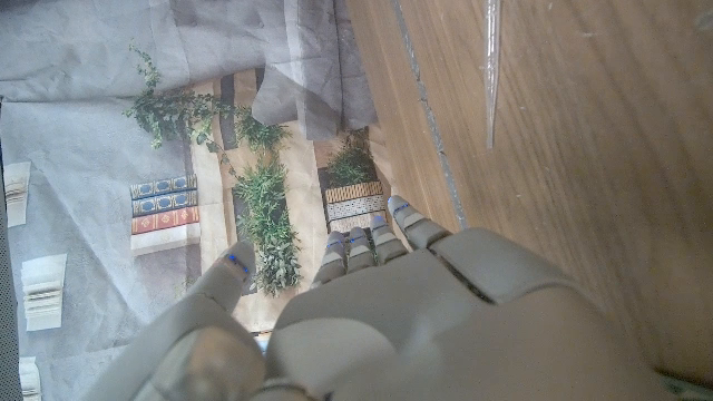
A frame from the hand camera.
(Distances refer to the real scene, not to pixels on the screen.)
1. What's the spatial distance between pixel x=82, y=125 and pixel x=474, y=50?
0.770 m
2. In terms of distance to the camera, which is greater: pixel x=367, y=52 or pixel x=474, y=50?
pixel x=367, y=52
3. What's the camera depth reading for pixel x=449, y=110?
0.228 m
4. What is the depth value of pixel x=85, y=236?
0.516 m
